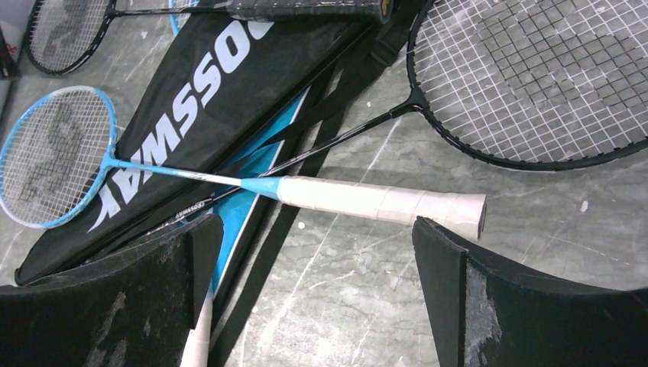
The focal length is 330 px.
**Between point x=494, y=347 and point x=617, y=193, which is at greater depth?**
point x=617, y=193

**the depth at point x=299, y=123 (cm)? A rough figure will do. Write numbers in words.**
thirty-two centimetres

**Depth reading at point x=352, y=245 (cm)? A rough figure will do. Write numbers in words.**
thirty centimetres

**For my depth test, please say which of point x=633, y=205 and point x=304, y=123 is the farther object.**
point x=304, y=123

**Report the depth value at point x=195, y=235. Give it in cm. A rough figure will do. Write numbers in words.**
twelve centimetres

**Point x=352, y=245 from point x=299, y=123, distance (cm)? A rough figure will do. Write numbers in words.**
twelve centimetres

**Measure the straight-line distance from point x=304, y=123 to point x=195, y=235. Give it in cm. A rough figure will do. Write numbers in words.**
twenty-one centimetres

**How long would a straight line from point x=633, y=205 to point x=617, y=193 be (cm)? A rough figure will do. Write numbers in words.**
one centimetre

